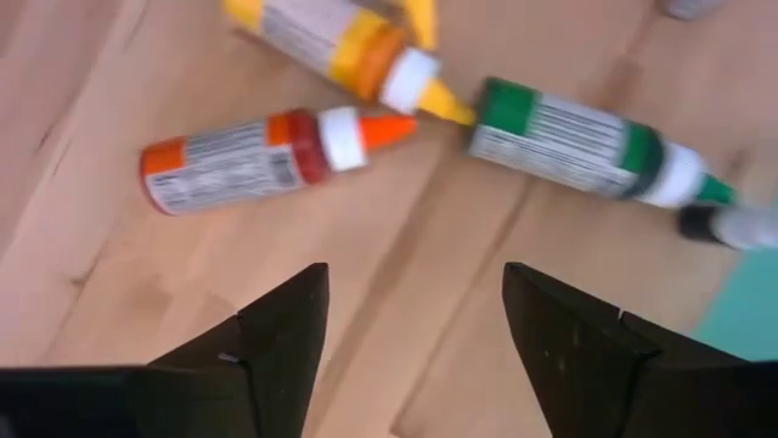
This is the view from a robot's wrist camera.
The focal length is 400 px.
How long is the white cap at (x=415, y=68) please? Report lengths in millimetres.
It comes to about 26 mm.
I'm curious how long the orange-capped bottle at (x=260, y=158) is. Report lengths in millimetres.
About 119 mm.
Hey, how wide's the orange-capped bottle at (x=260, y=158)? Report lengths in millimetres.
34 mm wide.
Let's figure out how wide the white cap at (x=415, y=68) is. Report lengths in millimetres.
Just about 16 mm.
